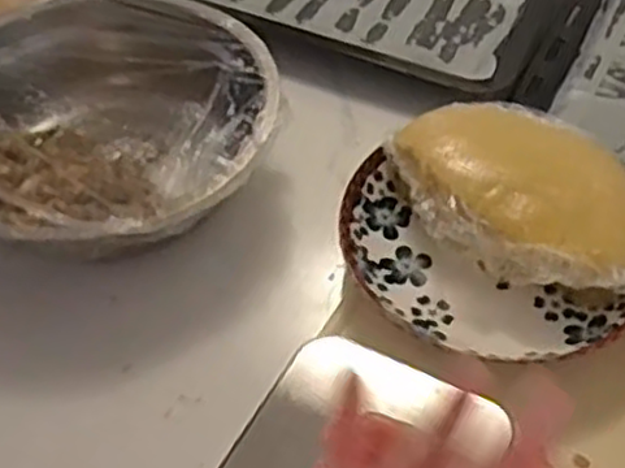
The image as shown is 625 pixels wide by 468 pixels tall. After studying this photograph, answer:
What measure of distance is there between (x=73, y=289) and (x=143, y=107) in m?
0.13

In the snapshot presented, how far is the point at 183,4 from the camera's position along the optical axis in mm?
572

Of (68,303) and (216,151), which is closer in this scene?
(216,151)

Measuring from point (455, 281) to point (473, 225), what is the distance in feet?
0.15

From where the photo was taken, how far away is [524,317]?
0.48 meters

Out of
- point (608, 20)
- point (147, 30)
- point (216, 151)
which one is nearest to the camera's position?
point (216, 151)

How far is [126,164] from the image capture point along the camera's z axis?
0.52 meters

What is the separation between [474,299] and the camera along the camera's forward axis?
1.622ft

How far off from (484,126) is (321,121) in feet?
0.40

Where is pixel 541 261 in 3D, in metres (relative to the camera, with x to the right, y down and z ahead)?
(0.124, 0.015, 0.454)

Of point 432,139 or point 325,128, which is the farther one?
point 325,128

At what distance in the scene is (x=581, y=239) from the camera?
455 millimetres

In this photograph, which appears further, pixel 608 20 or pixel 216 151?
pixel 608 20

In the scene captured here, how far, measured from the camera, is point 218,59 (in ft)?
1.80

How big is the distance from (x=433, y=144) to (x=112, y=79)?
0.21 meters

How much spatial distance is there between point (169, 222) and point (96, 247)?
1.50 inches

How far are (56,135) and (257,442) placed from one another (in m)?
0.26

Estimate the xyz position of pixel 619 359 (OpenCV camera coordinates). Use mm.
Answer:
(166, 68, 445)

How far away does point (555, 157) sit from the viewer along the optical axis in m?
0.49

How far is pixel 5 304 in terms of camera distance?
0.57 m

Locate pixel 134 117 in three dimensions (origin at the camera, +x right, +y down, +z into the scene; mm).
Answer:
(-112, -75, 578)

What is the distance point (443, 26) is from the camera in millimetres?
660

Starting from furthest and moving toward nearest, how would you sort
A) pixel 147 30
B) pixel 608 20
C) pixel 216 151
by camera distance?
1. pixel 608 20
2. pixel 147 30
3. pixel 216 151
